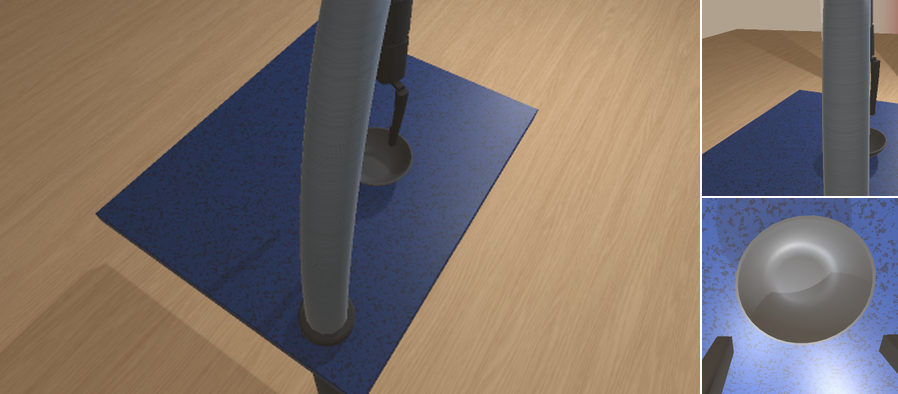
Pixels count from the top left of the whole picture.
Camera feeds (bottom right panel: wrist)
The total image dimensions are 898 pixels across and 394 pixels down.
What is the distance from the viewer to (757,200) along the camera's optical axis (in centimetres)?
15.9

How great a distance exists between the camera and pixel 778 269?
0.189 meters

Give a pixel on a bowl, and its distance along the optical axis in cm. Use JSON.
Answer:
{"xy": [805, 280], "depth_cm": 19.9}

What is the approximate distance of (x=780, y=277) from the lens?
0.194 metres

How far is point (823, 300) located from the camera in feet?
0.697

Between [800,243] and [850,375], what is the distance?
22.6cm

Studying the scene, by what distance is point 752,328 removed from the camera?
8.88 inches

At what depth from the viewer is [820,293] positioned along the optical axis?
209 millimetres

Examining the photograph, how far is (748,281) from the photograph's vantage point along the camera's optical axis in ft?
0.569

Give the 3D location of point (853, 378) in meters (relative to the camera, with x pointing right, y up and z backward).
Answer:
(0.082, -0.131, -0.286)

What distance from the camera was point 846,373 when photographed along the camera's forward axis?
280mm

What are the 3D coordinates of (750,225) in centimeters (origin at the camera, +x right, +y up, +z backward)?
(-5.5, 7.8, -16.8)
